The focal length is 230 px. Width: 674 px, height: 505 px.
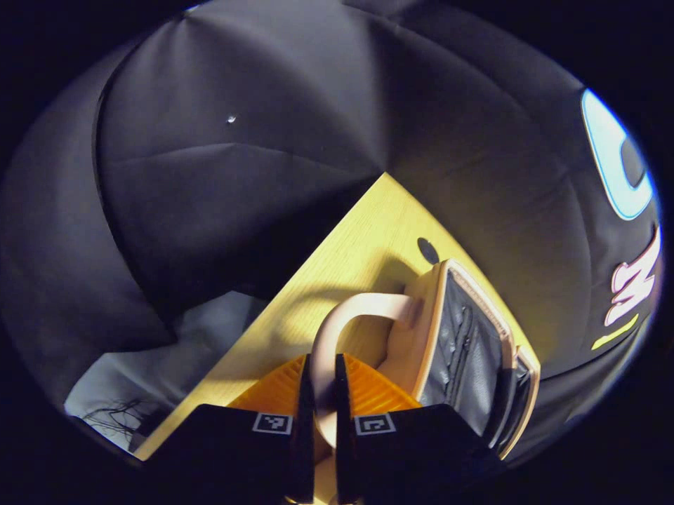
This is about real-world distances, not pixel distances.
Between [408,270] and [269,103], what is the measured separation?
30.4cm

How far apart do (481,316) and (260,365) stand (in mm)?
261

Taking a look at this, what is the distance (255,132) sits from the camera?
245 millimetres

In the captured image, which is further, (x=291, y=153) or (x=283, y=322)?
(x=291, y=153)

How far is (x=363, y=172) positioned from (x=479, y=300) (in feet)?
1.013

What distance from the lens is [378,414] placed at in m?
0.063

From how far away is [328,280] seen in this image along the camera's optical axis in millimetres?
213

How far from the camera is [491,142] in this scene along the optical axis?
221mm

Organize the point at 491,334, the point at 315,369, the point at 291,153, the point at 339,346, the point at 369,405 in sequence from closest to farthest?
1. the point at 369,405
2. the point at 315,369
3. the point at 339,346
4. the point at 491,334
5. the point at 291,153

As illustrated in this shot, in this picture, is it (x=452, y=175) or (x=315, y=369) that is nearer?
(x=315, y=369)

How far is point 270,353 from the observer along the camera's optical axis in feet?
0.479

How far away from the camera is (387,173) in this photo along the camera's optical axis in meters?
0.411

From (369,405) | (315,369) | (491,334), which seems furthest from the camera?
(491,334)

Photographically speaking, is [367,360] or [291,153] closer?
[367,360]

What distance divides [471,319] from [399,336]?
10.7cm

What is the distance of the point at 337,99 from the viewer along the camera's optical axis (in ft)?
0.760

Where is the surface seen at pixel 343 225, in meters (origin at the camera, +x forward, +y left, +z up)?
(0.268, -0.008, 0.037)

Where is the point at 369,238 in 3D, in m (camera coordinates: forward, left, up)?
(0.281, -0.041, 0.021)

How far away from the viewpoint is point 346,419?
67 millimetres

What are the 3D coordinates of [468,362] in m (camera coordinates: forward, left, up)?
(0.183, -0.143, -0.132)

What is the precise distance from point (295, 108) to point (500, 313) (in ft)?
1.367

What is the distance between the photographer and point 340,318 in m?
0.140

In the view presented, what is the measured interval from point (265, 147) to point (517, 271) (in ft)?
1.753
